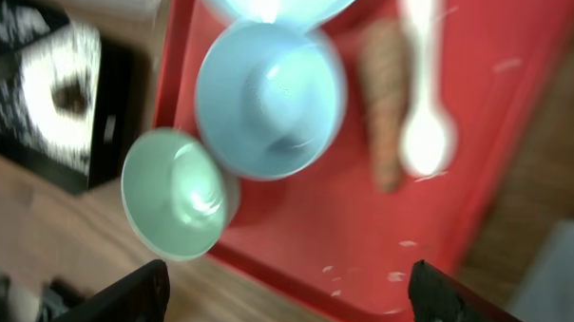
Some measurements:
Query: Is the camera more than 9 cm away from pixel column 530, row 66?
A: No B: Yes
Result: B: Yes
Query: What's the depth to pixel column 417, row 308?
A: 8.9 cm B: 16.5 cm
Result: A: 8.9 cm
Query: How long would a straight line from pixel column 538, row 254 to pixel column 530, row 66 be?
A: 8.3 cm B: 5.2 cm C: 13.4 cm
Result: C: 13.4 cm
